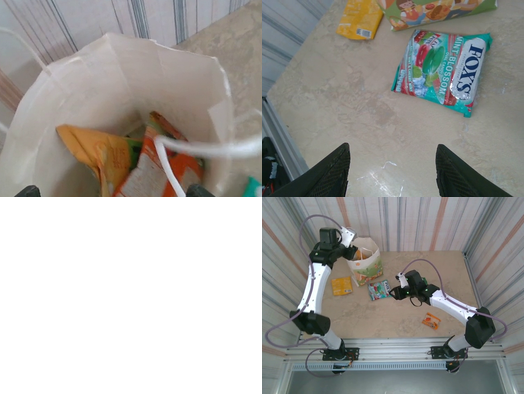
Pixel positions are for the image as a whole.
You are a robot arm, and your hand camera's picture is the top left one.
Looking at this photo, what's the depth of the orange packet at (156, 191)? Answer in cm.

Approximately 35.9 centimetres

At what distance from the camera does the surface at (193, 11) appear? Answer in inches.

Approximately 21.8 inches

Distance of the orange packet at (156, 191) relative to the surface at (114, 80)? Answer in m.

Approximately 0.156 metres

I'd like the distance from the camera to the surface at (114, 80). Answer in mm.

Approximately 344 millimetres

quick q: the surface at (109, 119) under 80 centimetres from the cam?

Yes

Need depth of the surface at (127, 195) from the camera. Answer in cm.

Approximately 33.7 centimetres

